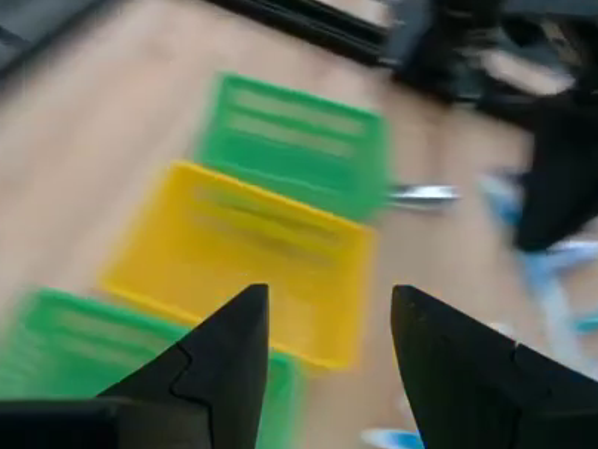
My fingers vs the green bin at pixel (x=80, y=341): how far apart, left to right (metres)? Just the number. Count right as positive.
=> -0.131
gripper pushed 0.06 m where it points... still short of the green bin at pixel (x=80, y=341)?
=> Yes
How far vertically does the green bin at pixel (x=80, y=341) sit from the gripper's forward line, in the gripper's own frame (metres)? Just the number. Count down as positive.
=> 0.100
